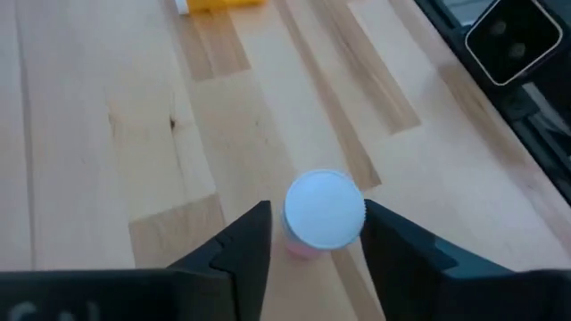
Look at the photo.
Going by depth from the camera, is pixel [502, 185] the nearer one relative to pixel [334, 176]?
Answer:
no
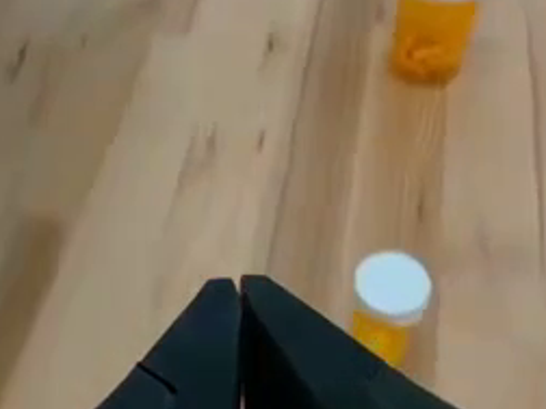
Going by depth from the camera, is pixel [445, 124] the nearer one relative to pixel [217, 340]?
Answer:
no
